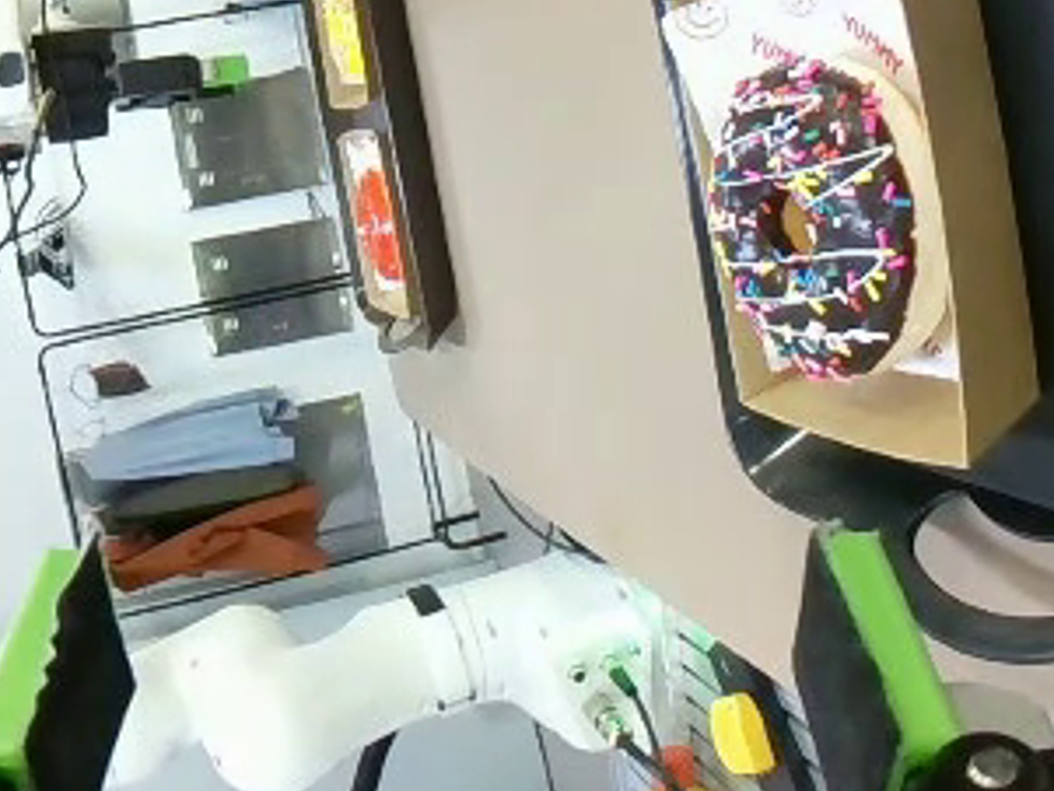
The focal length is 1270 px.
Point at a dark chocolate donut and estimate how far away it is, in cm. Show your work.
Location: (814, 218)
Endpoints: (814, 64), (814, 376)
Span in pixels = 376 - 64 = 312 px
Actual span ~ 8.9 cm
Distance from the camera = focal length * actual span / span in pixels = 1270 * 8.9 / 312 = 36.2 cm
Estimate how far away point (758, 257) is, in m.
0.371
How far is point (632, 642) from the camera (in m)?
1.041
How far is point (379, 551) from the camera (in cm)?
458.1
